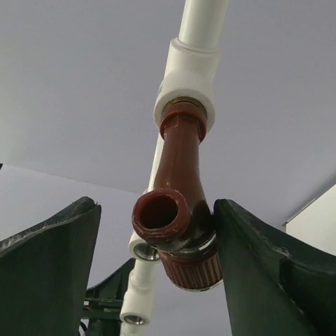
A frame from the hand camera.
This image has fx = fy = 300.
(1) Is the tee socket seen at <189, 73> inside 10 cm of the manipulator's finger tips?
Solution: Yes
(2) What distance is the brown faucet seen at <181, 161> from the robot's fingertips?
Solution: 2.7 cm
